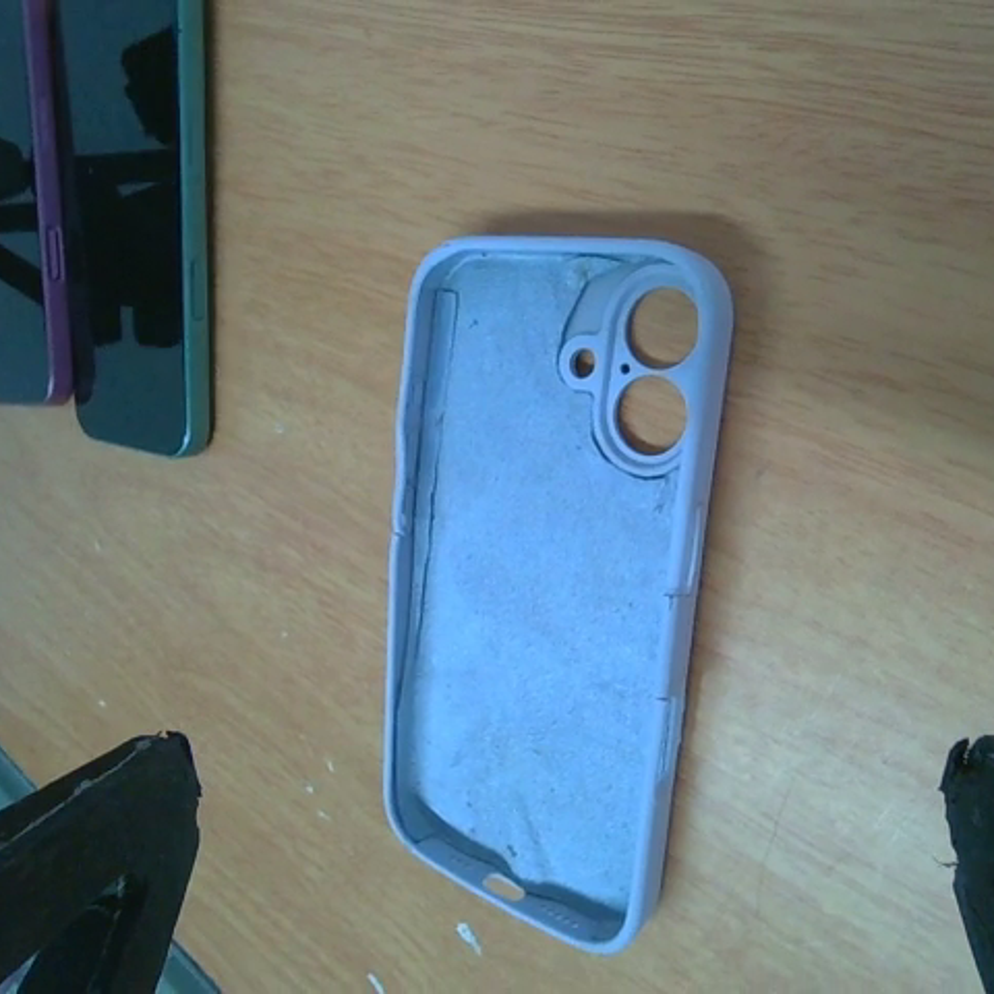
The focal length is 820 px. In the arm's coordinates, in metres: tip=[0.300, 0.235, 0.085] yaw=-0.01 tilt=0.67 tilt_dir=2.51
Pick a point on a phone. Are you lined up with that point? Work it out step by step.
Phone: at (135, 52)
Going straight down, the gripper lands at: (779, 640)
Offset right in the image: about -0.191 m
Offset up in the image: about 0.151 m
Image right, in the arm's axes = (cos(yaw), sin(yaw)) = (cos(-0.01), sin(-0.01)) = (1.000, -0.010)
Image up, in the arm's axes = (-sin(yaw), cos(yaw)) = (0.010, 1.000)
Move = offset right * image right + offset up * image up = -0.191 * (1.000, -0.010) + 0.151 * (0.010, 1.000) = (-0.189, 0.153) m
Target = tip + move = (0.300, 0.235) + (-0.189, 0.153) = (0.111, 0.388) m
Length of the move = sqrt((-0.189)^2 + 0.153^2) = 0.243 m
Lined up (within 0.02 m)? 0.243 >= 0.02, so no
